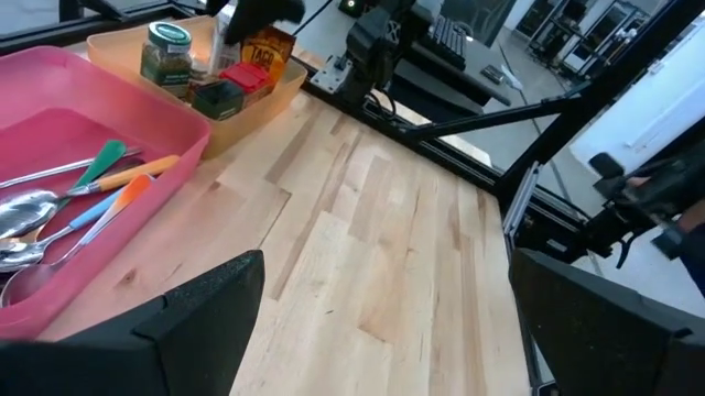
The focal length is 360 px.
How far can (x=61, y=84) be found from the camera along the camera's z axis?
39.0cm

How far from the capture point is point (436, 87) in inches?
43.45

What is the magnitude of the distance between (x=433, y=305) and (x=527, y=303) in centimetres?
37.0

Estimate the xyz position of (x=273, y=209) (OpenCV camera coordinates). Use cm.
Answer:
(-10.1, 1.0, 44.1)

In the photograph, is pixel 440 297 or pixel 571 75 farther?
pixel 571 75

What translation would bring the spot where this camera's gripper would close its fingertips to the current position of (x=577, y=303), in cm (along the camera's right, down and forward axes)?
(3.9, 0.3, -3.2)

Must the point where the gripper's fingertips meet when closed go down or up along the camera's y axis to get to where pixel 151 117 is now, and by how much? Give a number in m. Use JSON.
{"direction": "up", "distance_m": 0.114}

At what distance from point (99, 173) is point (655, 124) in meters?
4.567

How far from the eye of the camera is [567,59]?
4833 mm

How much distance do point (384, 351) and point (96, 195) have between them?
328 millimetres

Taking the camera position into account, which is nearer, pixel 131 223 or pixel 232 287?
pixel 232 287

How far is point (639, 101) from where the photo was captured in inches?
137.67

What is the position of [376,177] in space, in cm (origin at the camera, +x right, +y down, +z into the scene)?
(3.4, -3.9, 59.1)

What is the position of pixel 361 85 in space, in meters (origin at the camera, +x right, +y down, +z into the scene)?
(0.012, -0.219, 0.671)

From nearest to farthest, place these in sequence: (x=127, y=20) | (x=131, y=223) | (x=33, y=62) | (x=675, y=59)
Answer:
(x=131, y=223), (x=33, y=62), (x=127, y=20), (x=675, y=59)

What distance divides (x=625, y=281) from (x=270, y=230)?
3032mm

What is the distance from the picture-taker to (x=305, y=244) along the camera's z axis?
0.426m

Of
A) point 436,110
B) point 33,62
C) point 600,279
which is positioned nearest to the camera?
point 600,279

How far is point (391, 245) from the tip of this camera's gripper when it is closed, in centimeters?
38.7

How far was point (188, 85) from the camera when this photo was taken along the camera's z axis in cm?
45.4

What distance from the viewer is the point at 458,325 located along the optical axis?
44.4 cm

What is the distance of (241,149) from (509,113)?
46.4 centimetres

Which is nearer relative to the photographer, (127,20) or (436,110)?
(127,20)

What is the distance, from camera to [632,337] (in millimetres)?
65

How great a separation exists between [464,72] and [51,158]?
3.318 feet

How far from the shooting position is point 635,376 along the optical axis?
2.54 inches

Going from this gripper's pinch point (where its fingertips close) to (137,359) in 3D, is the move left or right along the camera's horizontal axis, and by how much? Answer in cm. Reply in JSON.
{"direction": "left", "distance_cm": 4.4}
